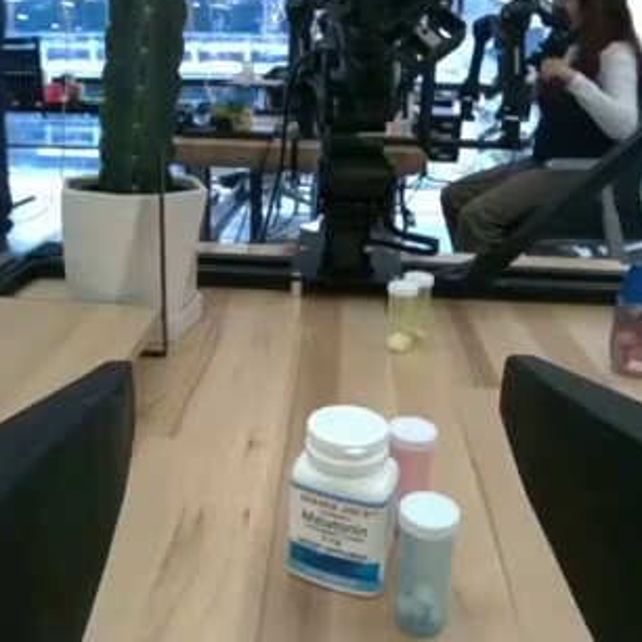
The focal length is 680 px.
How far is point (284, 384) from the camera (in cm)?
55.1
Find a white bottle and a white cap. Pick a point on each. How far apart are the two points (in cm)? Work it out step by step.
White bottle: at (345, 471), depth ≈ 31.2 cm
White cap: at (429, 512), depth ≈ 29.7 cm
Offset in the image plane ≈ 3.8 cm
Depth offset = 31.2 - 29.7 = 1.5 cm
Distance = sqrt(offset in the image plane^2 + depth offset^2) = sqrt(3.8^2 + 1.5^2) = 4.1 cm
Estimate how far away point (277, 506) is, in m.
0.401
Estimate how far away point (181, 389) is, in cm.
54.2
